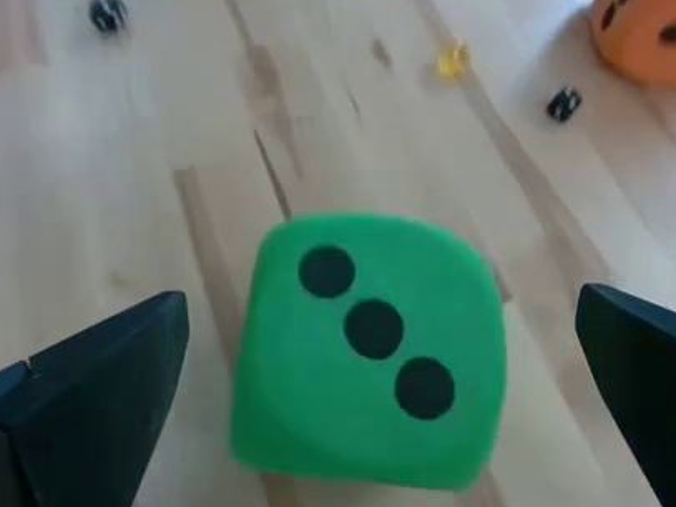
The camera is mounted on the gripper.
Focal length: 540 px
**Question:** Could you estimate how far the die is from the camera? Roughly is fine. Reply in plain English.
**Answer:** From the viewpoint of this photo, the die is 15cm away.

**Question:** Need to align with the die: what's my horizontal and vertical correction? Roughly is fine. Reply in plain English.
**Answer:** The gripper is lined up with the die once it moves 0cm to the left and 3cm down.

